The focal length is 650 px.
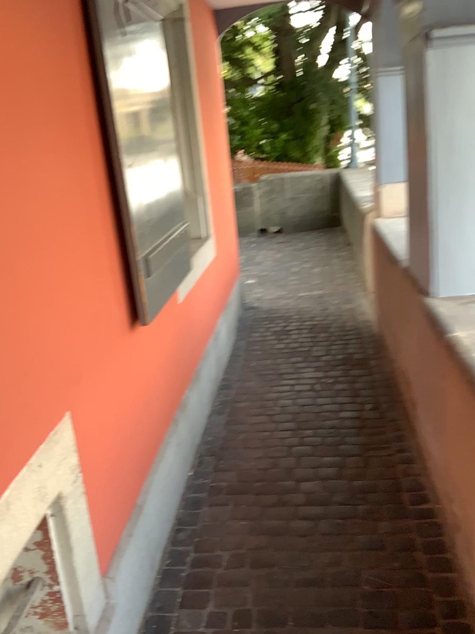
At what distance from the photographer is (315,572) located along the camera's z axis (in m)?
2.11

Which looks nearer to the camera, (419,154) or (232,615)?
(232,615)

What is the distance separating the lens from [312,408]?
3314mm

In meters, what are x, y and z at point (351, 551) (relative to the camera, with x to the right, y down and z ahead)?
(0.39, 0.80, 2.20)

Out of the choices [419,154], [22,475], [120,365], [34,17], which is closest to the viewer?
[22,475]

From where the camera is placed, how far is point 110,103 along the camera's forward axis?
1.96 meters

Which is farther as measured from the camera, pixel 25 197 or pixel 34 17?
pixel 34 17

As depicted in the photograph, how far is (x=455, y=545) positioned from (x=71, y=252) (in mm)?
1508

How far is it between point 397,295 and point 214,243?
52.5 inches

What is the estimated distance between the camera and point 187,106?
3.39m

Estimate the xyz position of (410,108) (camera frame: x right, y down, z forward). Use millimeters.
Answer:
(667, -804, 2536)

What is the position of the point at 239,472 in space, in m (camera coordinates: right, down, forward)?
(0.01, 0.66, 2.77)

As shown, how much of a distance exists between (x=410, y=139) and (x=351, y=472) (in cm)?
136

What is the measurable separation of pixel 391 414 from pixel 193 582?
1.45m

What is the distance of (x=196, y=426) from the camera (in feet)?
10.1

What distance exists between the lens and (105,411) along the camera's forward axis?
6.08 feet

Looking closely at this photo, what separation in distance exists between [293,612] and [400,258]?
1993 millimetres

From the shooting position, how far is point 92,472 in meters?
1.71

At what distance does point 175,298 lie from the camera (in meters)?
2.76

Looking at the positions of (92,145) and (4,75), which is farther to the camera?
(92,145)

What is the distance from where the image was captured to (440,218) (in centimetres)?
242

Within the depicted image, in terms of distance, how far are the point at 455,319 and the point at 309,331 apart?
2265 mm

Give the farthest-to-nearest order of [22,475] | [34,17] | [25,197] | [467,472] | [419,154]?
[419,154] → [467,472] → [34,17] → [25,197] → [22,475]
